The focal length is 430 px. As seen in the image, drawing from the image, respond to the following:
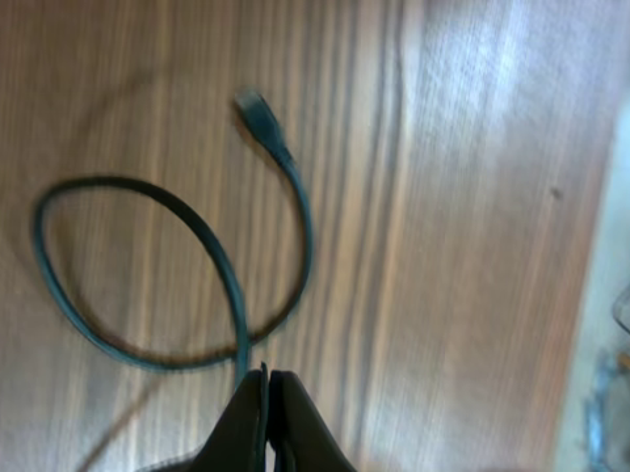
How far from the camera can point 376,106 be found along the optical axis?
245 millimetres

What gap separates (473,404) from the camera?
0.952ft

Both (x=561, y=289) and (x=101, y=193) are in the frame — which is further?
(x=561, y=289)

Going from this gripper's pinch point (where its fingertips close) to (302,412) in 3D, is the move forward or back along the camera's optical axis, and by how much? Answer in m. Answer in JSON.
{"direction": "back", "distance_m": 0.023}

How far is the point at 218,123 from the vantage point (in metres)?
0.222

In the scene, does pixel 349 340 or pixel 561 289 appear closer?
pixel 349 340

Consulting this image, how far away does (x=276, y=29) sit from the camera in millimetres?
224

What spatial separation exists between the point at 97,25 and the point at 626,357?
171.9 centimetres

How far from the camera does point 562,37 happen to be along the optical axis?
272 mm

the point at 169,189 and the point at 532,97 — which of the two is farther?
the point at 532,97

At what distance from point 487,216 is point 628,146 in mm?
1354

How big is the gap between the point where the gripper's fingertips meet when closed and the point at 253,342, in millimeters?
154

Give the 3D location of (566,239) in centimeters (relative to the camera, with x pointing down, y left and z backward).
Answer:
(0.2, -16.2, -29.3)

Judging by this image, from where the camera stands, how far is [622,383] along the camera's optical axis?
4.758ft

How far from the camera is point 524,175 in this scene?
10.93 inches

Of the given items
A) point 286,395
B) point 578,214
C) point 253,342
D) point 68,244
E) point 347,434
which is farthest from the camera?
point 578,214

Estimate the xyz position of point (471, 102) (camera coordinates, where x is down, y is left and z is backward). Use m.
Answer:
(-0.079, -0.092, -0.261)

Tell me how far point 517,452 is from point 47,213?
33.4cm

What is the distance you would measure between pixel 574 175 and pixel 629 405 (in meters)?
1.562

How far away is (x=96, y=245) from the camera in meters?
0.213

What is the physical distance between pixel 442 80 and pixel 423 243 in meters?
0.096

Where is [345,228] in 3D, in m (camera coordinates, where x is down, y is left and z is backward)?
(-0.004, -0.017, -0.250)

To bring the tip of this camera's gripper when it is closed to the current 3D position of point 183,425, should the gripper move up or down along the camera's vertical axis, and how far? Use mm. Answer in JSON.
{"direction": "down", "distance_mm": 75}

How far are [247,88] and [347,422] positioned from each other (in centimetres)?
20.7

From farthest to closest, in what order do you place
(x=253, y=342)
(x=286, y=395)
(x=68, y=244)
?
(x=253, y=342) > (x=68, y=244) > (x=286, y=395)

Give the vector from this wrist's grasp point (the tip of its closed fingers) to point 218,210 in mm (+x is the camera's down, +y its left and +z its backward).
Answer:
(-49, 43, -134)

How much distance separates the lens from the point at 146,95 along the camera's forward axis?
0.210 m
